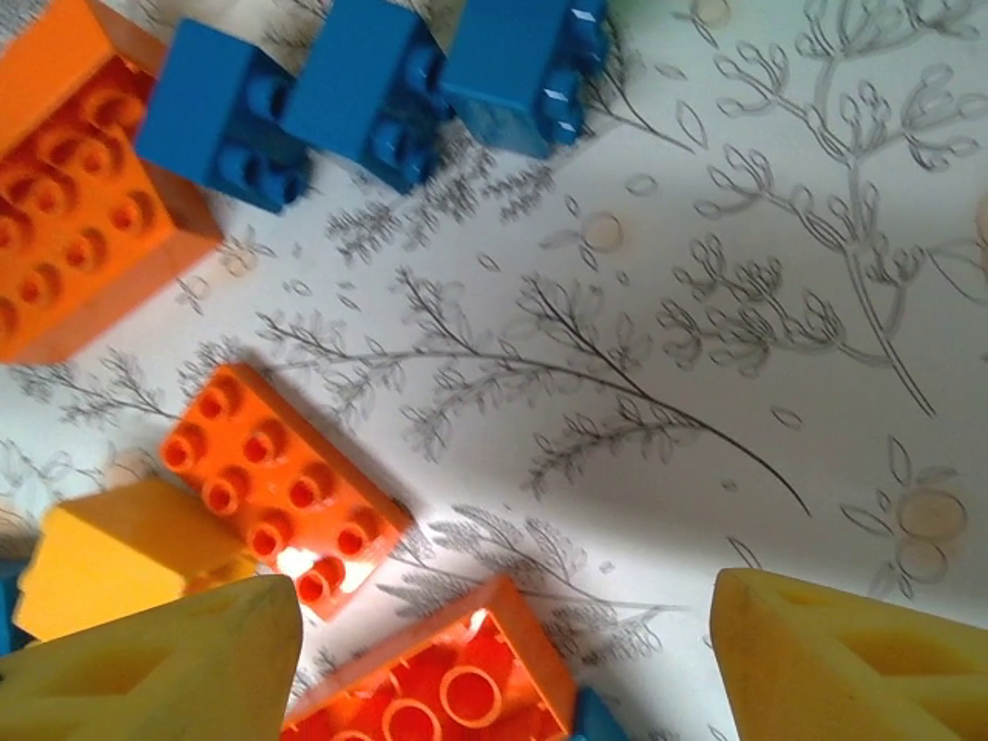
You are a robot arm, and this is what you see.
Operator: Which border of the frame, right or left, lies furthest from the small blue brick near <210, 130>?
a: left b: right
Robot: b
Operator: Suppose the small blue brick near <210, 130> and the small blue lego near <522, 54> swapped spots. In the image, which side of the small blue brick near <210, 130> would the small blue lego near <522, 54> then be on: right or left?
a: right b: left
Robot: b
